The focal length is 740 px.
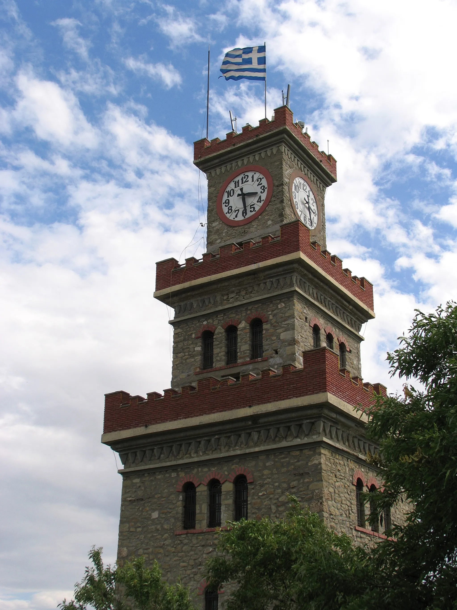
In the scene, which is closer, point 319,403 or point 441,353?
point 441,353

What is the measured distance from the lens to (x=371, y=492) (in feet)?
48.8

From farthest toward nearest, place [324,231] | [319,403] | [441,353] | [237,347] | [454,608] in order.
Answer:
[324,231] > [237,347] > [319,403] > [441,353] > [454,608]

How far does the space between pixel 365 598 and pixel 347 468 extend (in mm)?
7638

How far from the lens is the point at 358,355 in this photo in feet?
84.6

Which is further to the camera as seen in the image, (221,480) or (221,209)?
(221,209)

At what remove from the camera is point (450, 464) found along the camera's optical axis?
1170 centimetres

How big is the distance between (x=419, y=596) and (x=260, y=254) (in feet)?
41.3

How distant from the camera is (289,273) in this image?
22.7 m

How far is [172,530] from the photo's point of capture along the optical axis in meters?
20.2

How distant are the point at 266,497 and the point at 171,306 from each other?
8238 millimetres

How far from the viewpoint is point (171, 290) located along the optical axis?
24.5 meters

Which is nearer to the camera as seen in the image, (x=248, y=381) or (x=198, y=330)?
(x=248, y=381)

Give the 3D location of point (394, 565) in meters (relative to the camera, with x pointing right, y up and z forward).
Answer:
(2.96, -4.65, 13.17)

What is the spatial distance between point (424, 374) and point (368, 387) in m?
6.69

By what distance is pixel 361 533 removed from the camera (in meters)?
19.5

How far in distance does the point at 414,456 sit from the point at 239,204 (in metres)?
15.2

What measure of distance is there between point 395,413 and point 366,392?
667 centimetres

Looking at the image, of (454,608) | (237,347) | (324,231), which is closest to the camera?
(454,608)

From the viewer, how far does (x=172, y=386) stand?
2366 centimetres

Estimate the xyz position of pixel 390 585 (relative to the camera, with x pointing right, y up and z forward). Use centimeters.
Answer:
(280, -486, 1278)

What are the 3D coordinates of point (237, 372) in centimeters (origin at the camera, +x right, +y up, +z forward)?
(26, -203, 2245)

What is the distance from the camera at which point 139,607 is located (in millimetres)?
15453
